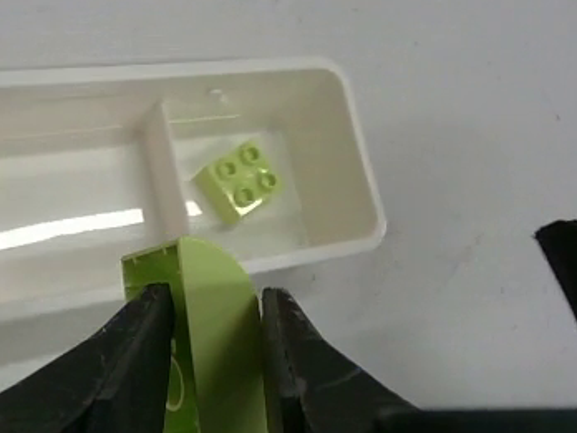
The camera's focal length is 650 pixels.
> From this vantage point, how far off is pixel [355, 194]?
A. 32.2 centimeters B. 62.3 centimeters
A
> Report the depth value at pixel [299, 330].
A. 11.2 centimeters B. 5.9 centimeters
A
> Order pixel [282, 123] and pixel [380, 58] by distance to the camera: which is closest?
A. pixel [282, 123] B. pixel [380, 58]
A
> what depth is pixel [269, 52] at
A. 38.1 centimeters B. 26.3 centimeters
A
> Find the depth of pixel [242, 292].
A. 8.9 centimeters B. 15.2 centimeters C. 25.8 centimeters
B
